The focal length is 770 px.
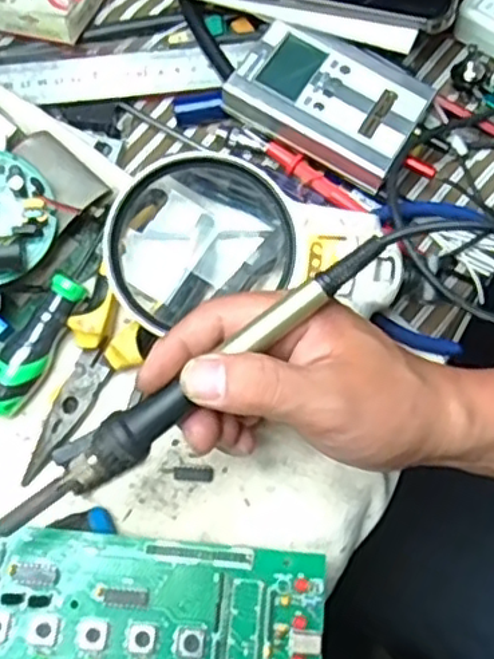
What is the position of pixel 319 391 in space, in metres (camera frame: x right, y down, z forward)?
(0.029, 0.024, 0.310)

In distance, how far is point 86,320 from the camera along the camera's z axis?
40.7 centimetres

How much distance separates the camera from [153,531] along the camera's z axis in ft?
1.30

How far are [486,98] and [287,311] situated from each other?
21.6cm

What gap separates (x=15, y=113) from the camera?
0.44m

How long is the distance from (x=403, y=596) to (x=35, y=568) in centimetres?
29.2

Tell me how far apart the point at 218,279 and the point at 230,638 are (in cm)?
18.8

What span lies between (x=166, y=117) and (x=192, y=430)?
216 mm

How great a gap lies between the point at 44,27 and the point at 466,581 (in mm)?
453

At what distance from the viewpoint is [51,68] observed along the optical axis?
460mm

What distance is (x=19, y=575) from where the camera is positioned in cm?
36.4

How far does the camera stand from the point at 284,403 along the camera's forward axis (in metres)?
0.31

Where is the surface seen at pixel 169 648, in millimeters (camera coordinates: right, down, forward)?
(-34, 142, 360)

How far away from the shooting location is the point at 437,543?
21.41 inches

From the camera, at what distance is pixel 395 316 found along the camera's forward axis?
421mm

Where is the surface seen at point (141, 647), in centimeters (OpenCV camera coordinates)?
(-4.6, 13.9, 35.4)

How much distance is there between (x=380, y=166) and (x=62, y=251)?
0.594 feet

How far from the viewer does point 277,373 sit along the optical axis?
1.012 feet
